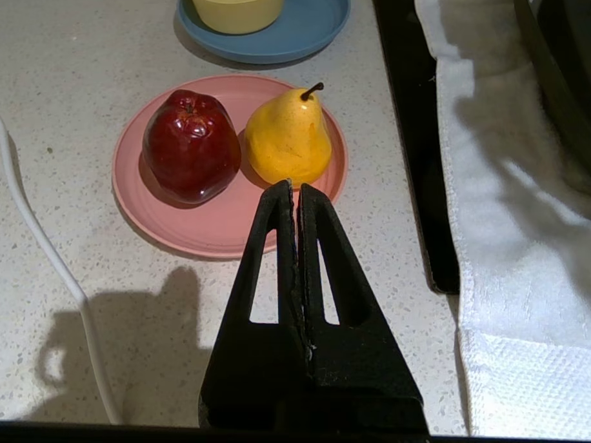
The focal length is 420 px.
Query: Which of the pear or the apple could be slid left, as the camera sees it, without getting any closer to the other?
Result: the apple
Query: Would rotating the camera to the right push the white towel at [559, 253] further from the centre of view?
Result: no
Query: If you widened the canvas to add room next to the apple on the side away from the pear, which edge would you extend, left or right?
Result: left
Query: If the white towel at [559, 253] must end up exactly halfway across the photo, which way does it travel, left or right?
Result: left
